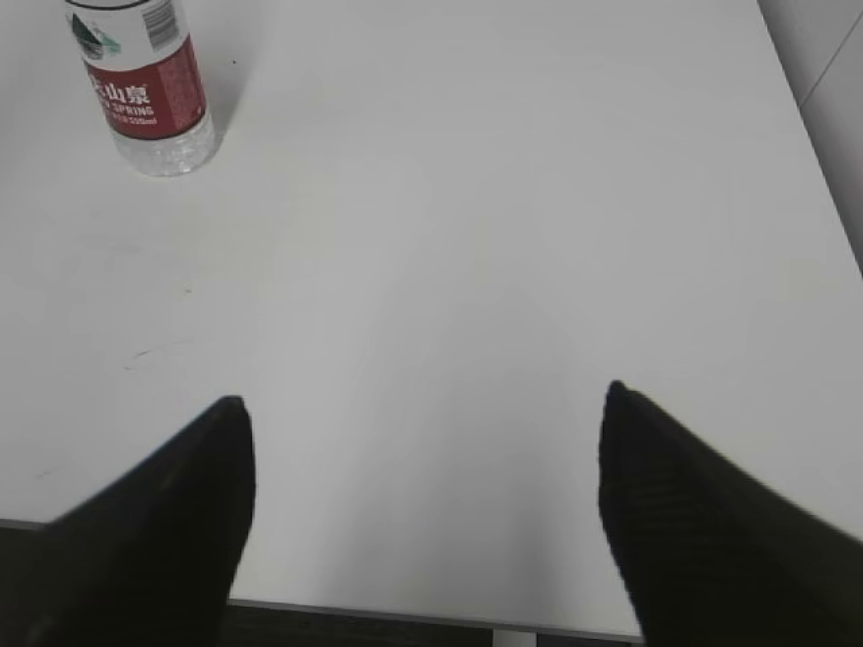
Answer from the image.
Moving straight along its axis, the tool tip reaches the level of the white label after 27.9 cm.
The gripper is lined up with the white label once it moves 15.2 cm to the left and 5.2 cm up.
